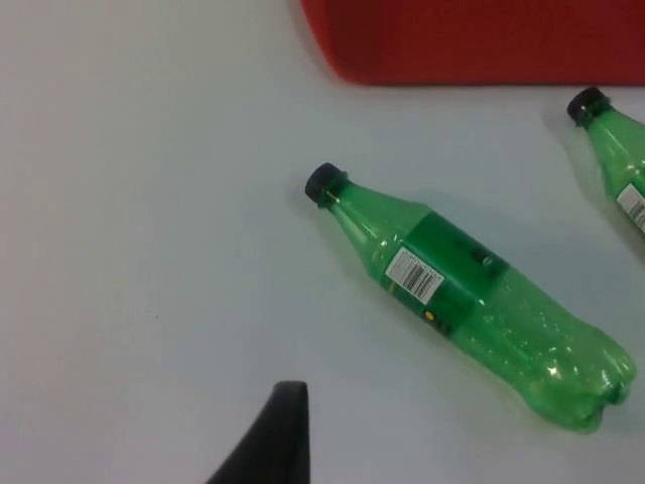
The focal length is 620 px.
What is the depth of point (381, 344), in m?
0.413
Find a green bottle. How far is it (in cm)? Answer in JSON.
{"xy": [567, 368], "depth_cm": 36.6}
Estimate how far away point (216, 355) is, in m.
0.399
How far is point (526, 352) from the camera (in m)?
0.373
